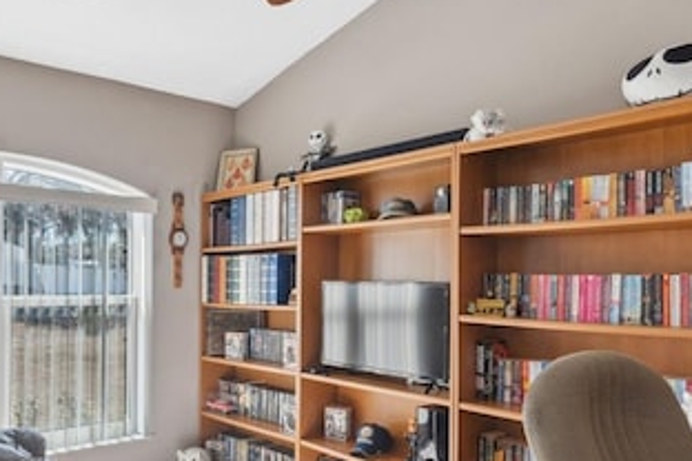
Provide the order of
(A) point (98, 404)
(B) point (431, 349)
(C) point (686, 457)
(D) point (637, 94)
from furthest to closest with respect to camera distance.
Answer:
(A) point (98, 404) > (B) point (431, 349) > (D) point (637, 94) > (C) point (686, 457)

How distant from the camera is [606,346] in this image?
2714 mm

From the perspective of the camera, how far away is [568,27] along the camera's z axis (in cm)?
287

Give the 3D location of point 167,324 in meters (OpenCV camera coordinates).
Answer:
(-1.14, 0.60, 3.79)

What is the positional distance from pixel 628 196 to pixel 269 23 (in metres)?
1.92

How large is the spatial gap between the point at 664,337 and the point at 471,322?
2.20 feet

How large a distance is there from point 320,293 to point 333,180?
24.9 inches

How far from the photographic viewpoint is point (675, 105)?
2.33 meters

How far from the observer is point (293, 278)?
360 centimetres

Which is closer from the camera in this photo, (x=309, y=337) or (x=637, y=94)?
(x=637, y=94)

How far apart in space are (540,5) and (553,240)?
102 cm

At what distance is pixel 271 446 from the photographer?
3.71 meters

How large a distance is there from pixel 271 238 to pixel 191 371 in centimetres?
110

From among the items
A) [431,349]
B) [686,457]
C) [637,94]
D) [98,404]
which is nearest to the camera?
[686,457]

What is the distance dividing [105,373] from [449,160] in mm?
2299

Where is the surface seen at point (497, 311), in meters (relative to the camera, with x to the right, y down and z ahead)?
(0.60, 0.34, 2.79)

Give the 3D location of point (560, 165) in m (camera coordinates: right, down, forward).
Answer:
(0.85, -0.27, 2.85)

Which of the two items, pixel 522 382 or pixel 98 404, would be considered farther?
pixel 98 404

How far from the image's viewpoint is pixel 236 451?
375 centimetres

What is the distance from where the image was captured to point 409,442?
126 inches

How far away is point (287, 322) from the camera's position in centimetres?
391

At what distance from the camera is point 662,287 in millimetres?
2435
